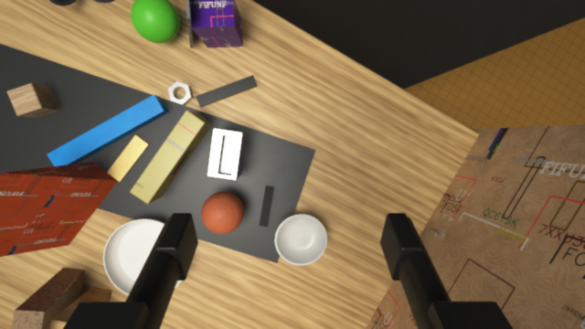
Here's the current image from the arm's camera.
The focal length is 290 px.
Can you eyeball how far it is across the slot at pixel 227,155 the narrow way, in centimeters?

2.1

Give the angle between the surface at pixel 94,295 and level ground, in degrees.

90

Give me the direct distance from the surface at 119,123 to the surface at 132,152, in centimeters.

5.0

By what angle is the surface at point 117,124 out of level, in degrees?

0

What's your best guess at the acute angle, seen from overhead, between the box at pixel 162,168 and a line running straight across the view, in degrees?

54

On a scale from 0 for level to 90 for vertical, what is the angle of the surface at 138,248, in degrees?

0

